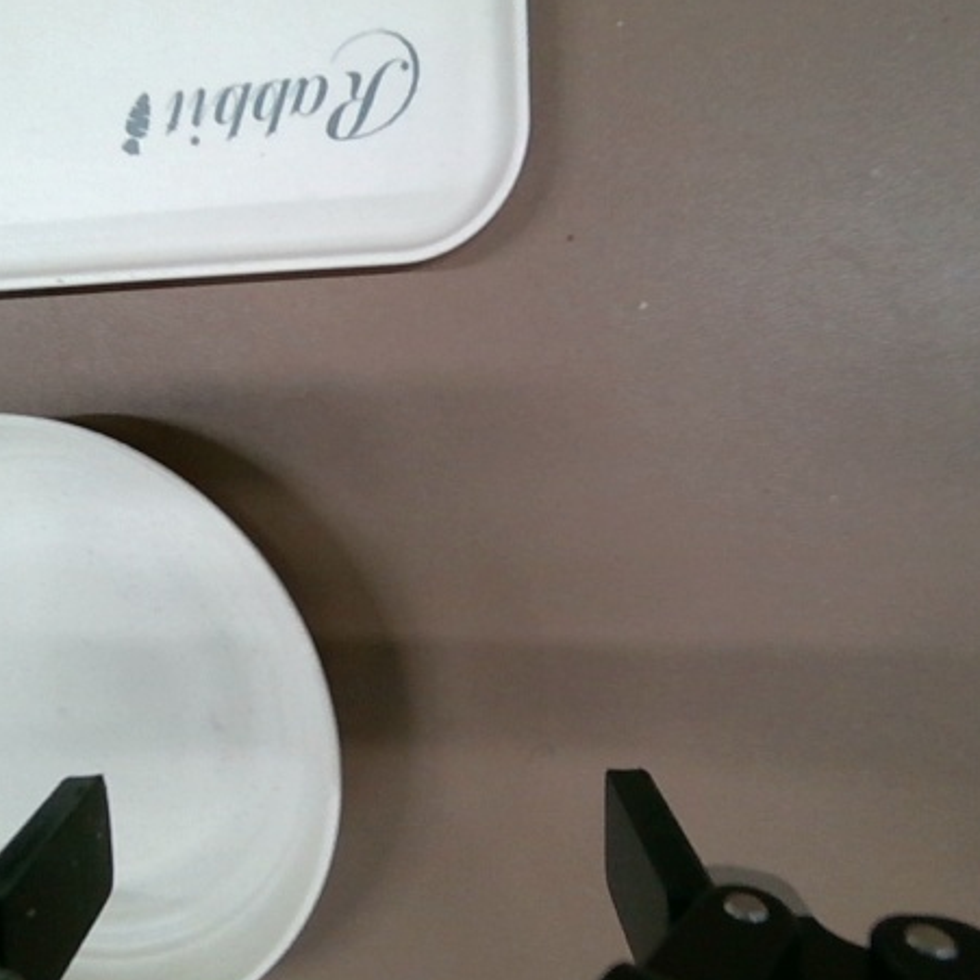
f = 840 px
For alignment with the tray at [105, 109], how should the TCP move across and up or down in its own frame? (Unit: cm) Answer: left 7.7 centimetres and up 15.7 centimetres
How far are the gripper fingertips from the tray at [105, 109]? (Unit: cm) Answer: about 20.0 centimetres
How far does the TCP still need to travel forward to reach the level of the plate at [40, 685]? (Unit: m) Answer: about 0.107 metres
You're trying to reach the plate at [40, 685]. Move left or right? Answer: left
